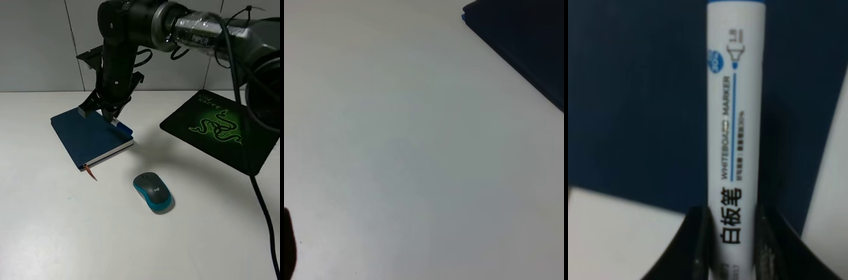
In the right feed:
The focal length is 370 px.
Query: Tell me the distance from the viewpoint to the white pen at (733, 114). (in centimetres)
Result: about 9.9 centimetres
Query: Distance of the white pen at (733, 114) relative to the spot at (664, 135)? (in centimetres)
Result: about 10.1 centimetres
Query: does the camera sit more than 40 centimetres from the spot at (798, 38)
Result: no
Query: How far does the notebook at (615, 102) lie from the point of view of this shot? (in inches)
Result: about 7.7 inches
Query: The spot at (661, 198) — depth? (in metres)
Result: about 0.200 metres
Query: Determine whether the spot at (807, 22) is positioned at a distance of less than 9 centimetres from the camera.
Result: no
